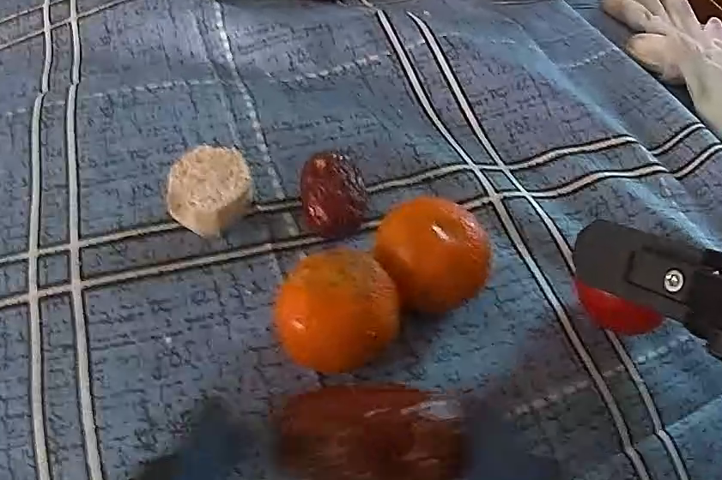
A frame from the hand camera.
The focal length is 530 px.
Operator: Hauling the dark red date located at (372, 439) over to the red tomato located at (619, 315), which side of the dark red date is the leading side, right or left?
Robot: right
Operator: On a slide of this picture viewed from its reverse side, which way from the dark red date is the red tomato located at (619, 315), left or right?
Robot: left
